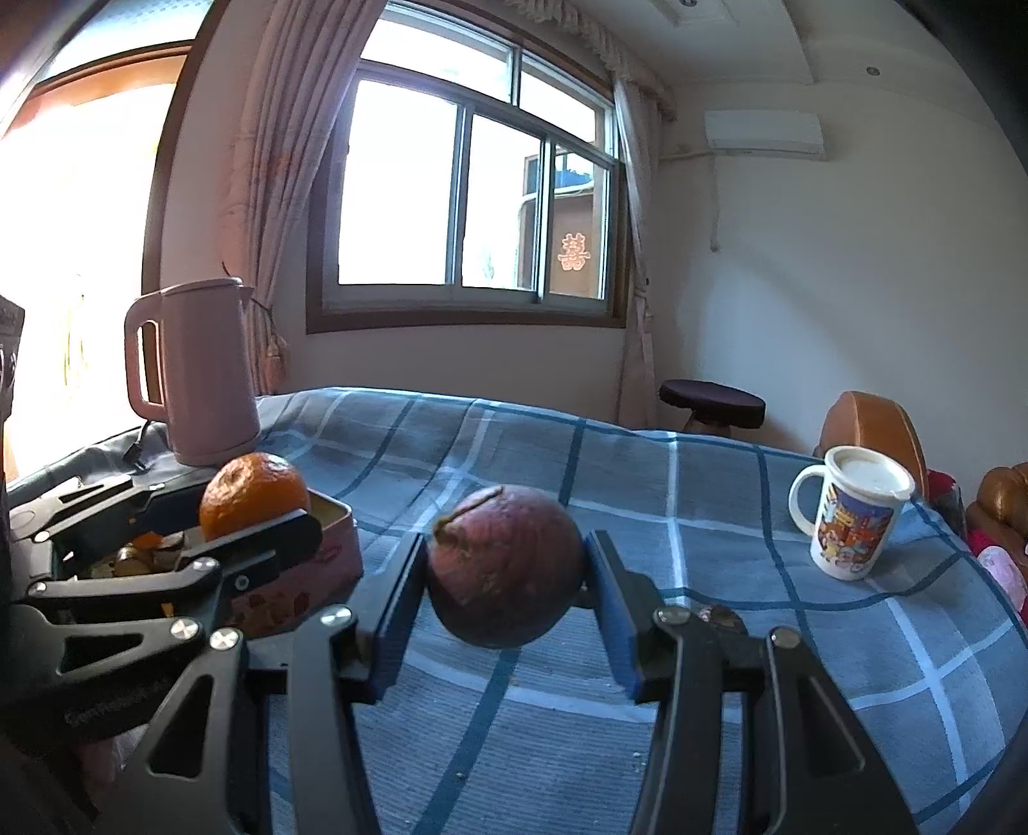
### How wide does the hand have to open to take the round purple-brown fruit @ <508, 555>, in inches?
Something like 1.7 in.

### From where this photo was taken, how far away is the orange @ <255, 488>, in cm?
11.7 cm from the camera.

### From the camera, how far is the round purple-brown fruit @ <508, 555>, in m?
0.095 m or so.

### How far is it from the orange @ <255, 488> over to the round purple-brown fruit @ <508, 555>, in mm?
roughly 91 mm

